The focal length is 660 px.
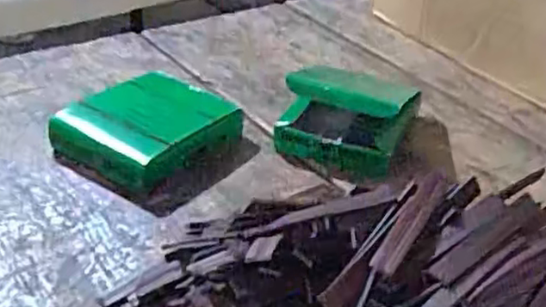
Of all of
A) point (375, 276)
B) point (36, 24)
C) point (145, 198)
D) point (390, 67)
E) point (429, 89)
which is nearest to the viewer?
point (375, 276)

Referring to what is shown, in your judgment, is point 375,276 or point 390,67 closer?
point 375,276

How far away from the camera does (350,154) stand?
0.597 metres

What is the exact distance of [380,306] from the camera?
33.6cm

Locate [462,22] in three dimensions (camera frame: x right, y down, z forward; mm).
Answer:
(238, -165, 803)

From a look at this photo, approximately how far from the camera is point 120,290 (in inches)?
18.35

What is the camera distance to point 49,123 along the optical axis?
0.632 metres

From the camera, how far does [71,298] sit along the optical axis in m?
0.470

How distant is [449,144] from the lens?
25.37 inches

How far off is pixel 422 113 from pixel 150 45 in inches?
13.91

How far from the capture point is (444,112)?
689 millimetres

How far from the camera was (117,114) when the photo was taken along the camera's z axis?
615 mm

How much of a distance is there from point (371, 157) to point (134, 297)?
0.804ft

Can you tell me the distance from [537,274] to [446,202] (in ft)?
0.212

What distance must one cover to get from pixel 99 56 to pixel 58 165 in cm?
22.3

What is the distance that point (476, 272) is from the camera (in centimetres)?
33.9

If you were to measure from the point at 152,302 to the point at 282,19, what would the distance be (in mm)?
535

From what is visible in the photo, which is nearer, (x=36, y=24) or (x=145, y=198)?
(x=145, y=198)

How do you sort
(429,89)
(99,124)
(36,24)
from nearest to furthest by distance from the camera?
(99,124) < (429,89) < (36,24)

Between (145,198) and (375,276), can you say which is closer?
(375,276)

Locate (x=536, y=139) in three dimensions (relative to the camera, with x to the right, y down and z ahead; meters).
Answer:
(0.268, -0.014, 0.646)

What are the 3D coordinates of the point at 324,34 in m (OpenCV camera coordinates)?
(0.069, -0.159, 0.873)

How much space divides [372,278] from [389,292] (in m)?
0.011
